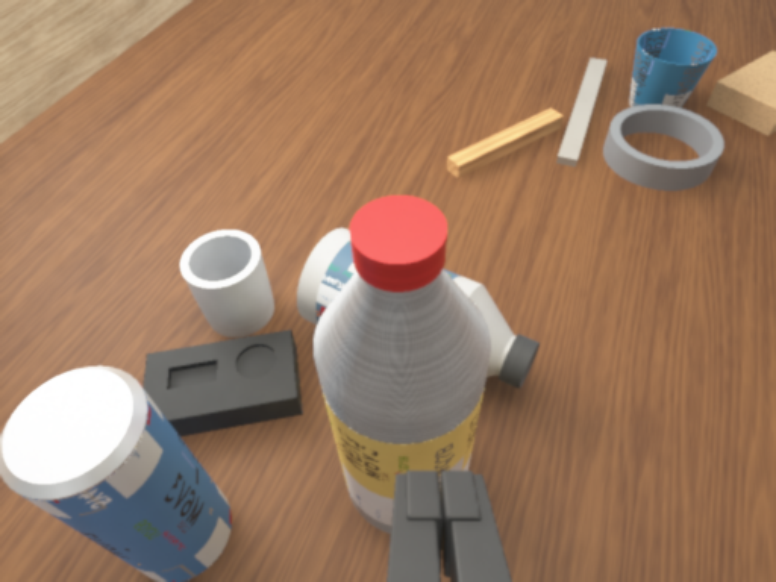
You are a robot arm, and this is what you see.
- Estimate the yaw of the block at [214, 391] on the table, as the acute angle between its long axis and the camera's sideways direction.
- about 10°
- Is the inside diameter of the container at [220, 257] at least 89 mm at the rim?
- no
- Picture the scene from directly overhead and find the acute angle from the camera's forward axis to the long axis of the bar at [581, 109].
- about 24°
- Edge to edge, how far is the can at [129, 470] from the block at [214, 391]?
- about 31 mm
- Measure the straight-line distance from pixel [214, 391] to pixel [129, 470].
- about 136 mm
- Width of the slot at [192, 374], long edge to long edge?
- about 16 mm
